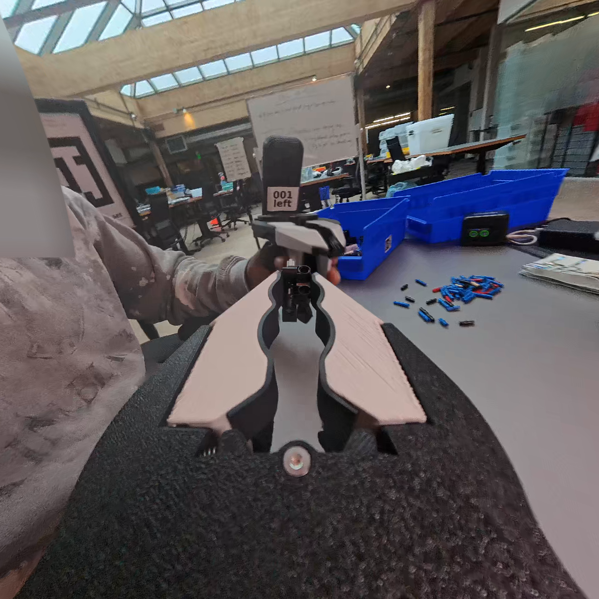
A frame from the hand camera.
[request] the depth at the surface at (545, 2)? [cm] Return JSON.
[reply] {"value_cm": 368}
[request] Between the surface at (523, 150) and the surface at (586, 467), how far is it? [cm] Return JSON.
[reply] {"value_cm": 641}
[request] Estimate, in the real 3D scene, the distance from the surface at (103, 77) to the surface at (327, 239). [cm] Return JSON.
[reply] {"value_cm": 616}
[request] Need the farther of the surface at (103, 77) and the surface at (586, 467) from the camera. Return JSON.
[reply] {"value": "surface at (103, 77)"}
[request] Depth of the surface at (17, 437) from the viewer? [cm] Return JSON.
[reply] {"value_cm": 19}
